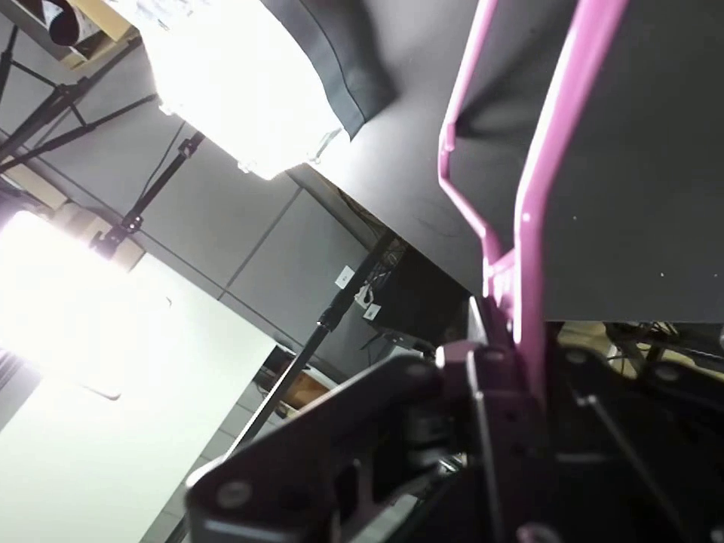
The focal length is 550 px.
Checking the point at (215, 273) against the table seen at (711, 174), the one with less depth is the table seen at (711, 174).
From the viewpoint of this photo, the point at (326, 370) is 2.9 metres away.
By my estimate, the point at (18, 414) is 2.5 metres from the camera.
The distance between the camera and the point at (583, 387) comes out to 0.1 metres.
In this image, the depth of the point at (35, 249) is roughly 1.1 metres.
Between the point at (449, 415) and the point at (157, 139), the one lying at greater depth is the point at (157, 139).
